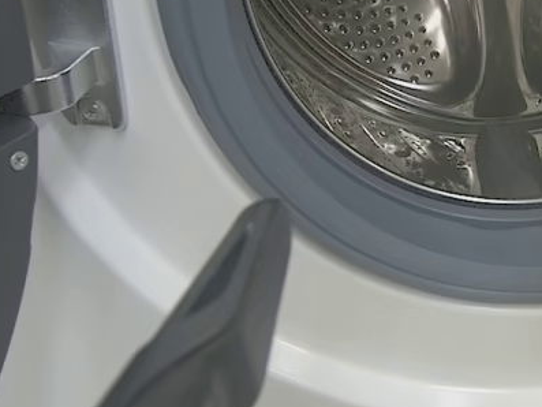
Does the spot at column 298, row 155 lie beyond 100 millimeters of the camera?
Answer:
Yep.
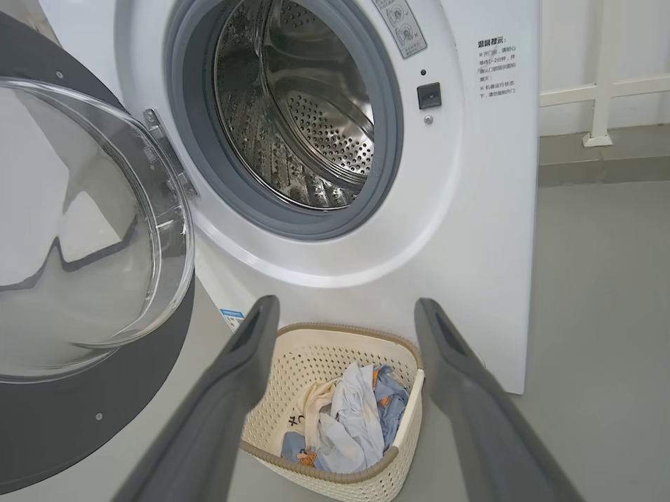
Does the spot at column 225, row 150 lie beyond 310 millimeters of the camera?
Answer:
Yep.
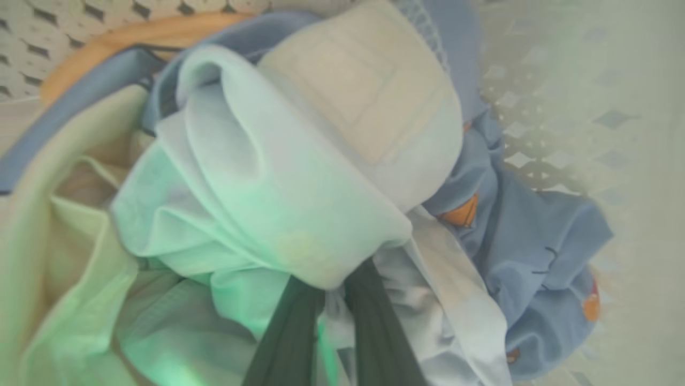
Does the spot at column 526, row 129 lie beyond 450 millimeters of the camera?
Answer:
Nope.
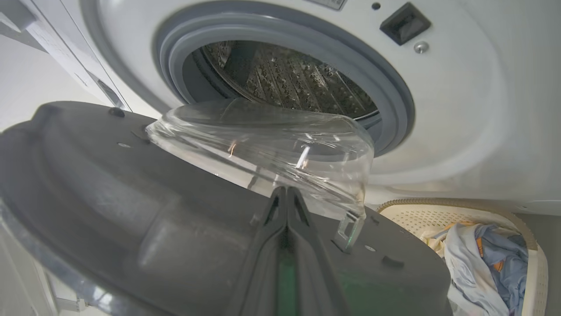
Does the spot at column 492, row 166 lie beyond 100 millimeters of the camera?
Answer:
Yep.
